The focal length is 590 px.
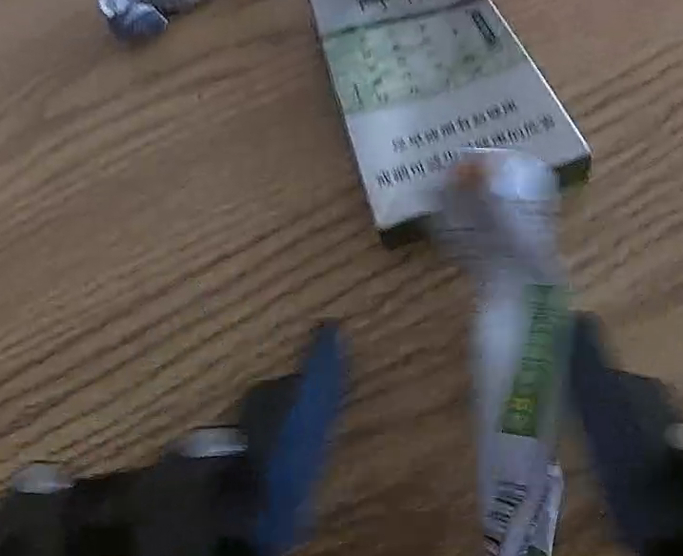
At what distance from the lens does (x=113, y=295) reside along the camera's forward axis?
0.157 metres

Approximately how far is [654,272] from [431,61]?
8.4 cm

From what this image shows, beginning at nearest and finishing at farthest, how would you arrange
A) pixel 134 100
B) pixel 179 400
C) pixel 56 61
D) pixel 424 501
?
pixel 424 501, pixel 179 400, pixel 134 100, pixel 56 61

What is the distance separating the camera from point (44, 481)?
0.079 meters

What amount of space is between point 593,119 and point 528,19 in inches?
1.93

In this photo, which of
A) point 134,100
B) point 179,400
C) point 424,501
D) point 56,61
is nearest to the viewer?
point 424,501

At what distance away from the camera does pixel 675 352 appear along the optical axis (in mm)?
120

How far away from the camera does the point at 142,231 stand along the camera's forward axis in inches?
6.49

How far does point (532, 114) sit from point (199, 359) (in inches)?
4.09

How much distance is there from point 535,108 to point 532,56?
41 millimetres

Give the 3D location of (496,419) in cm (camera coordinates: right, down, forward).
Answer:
(3.0, 2.8, 11.1)

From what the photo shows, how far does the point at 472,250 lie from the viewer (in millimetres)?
126

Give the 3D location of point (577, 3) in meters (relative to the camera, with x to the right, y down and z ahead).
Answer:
(0.081, -0.095, 0.176)

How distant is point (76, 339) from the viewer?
0.502 ft

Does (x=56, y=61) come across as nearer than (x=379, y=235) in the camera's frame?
No

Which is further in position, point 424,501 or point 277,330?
point 277,330

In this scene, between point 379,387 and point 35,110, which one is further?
point 35,110

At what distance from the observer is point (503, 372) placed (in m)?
0.114

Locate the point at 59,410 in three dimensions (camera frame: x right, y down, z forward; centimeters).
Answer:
(-7.7, 3.8, 14.4)

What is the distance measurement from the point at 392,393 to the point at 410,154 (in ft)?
0.190

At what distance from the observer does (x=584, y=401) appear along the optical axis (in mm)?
96

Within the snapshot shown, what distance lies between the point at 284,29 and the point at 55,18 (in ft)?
0.410

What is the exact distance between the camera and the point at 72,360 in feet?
0.492
